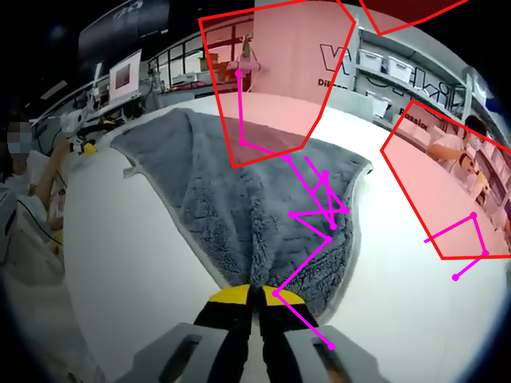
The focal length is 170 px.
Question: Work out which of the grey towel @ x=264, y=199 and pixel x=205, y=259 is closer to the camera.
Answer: pixel x=205, y=259

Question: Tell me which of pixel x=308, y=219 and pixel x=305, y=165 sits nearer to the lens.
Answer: pixel x=308, y=219

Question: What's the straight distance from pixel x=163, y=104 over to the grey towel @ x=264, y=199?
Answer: about 3100 millimetres

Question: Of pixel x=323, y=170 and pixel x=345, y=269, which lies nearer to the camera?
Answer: pixel x=345, y=269

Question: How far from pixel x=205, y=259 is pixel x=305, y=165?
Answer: about 192 millimetres

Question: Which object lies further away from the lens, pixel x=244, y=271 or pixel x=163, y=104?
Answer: pixel x=163, y=104

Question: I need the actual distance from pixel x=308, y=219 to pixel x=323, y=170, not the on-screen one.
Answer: about 106 millimetres

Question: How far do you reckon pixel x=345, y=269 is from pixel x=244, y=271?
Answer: about 88 millimetres

